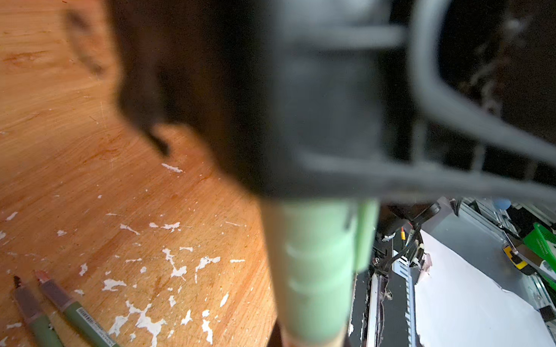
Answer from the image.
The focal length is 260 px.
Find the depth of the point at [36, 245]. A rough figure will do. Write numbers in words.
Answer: Twenty-seven centimetres
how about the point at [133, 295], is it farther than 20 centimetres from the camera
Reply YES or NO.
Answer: YES
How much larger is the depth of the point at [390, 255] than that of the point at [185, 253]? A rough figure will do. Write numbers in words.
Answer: Thirteen centimetres
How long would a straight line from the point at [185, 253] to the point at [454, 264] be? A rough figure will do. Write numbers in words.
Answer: Fifty-three centimetres
